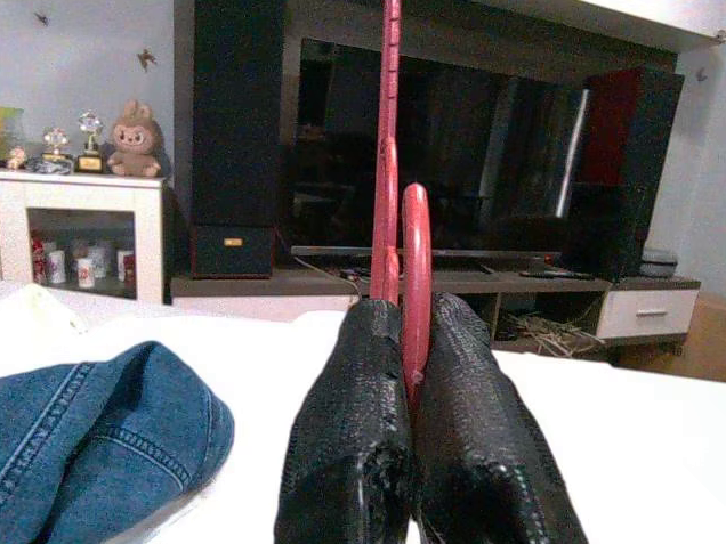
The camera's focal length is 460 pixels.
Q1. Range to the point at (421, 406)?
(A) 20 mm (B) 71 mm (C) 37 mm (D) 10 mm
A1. B

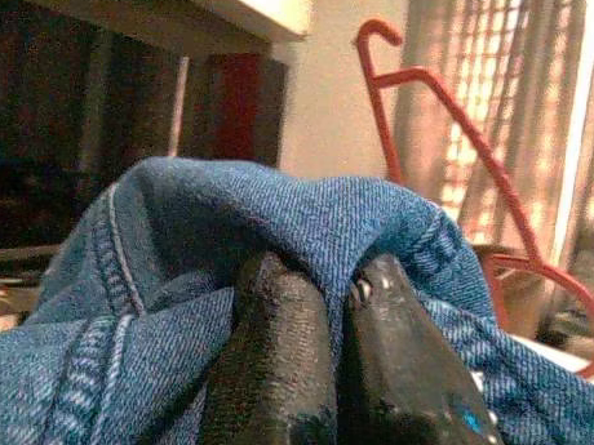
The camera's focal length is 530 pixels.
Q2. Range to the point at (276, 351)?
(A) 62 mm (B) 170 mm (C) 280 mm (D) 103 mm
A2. A

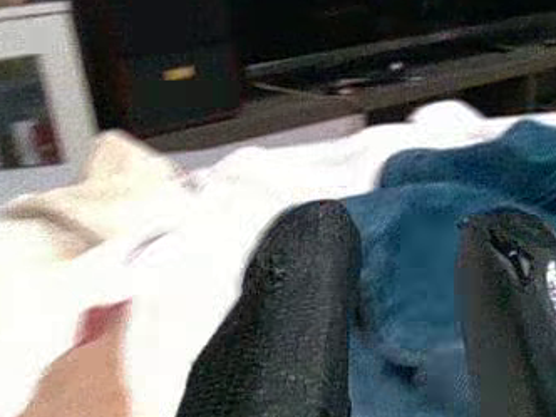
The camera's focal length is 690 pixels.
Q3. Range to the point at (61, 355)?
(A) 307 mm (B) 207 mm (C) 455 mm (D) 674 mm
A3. A

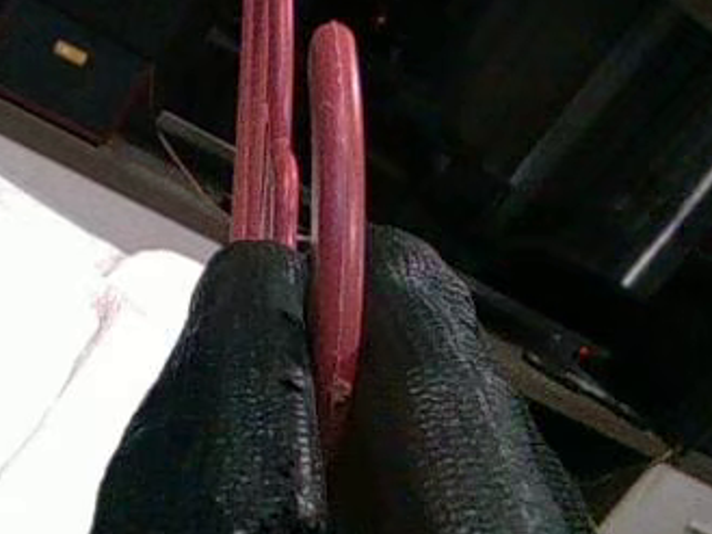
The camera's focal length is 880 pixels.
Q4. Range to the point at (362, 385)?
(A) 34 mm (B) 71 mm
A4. B

